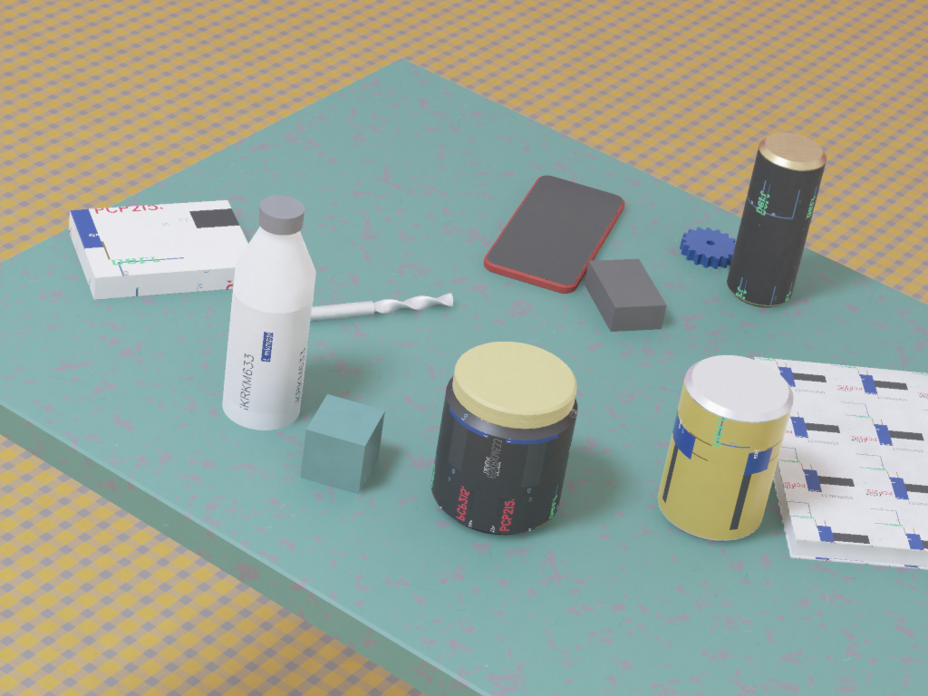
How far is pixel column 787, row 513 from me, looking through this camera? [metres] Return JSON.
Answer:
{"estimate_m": 1.62}
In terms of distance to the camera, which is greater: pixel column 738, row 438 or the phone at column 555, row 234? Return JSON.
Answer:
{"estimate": "phone at column 555, row 234"}
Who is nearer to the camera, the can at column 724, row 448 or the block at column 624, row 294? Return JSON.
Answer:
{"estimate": "can"}
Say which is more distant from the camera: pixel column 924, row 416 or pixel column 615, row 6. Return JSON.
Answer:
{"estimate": "pixel column 615, row 6"}
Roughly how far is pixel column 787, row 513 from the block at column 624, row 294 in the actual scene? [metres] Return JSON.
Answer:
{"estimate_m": 0.26}
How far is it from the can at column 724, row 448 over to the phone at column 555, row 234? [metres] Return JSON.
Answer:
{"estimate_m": 0.38}
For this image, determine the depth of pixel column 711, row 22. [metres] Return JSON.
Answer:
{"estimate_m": 3.69}
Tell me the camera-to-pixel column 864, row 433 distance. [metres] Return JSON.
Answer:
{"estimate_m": 1.70}
